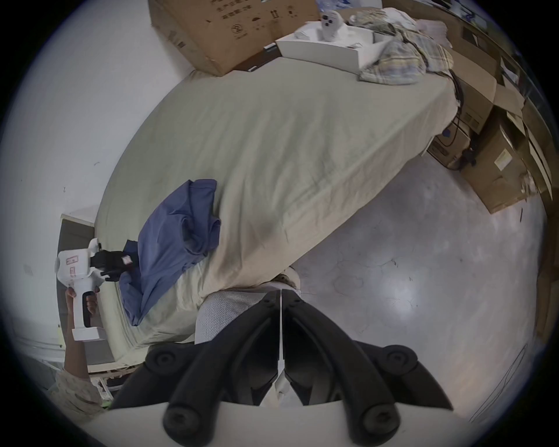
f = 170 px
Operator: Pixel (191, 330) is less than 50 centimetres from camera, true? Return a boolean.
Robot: true
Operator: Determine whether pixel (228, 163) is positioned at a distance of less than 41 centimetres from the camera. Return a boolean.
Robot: true
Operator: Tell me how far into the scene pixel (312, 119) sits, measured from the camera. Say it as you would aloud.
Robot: twenty-four centimetres
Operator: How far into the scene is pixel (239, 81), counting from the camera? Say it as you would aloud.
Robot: thirty-six centimetres
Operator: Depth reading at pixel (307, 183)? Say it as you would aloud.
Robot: twenty-one centimetres
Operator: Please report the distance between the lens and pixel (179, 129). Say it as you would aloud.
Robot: thirty-nine centimetres
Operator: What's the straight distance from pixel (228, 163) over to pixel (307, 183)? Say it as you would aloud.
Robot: fifteen centimetres
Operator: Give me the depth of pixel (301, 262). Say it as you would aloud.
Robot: sixty-four centimetres
